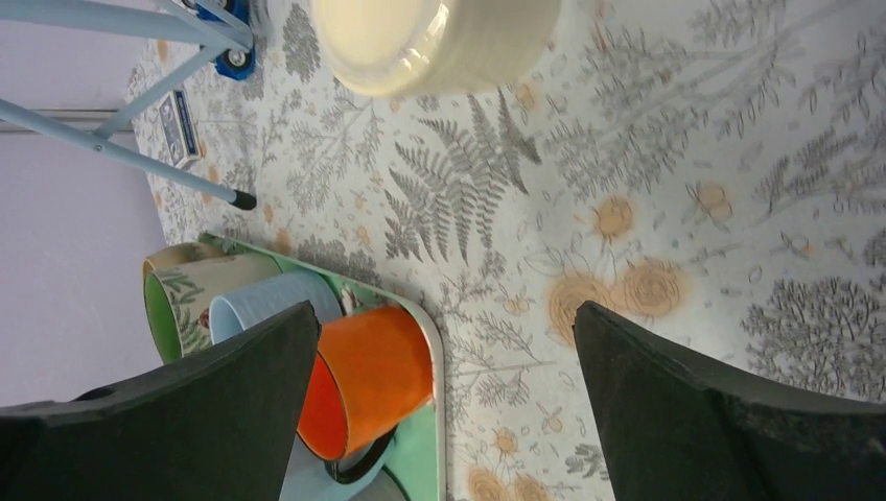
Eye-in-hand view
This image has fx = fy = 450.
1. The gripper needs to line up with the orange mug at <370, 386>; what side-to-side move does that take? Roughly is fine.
It's 5 cm left.
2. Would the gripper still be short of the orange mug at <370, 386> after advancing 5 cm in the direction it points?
No.
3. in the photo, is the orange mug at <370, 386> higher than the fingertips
No.
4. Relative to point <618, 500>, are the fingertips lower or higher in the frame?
The fingertips are higher in the frame.
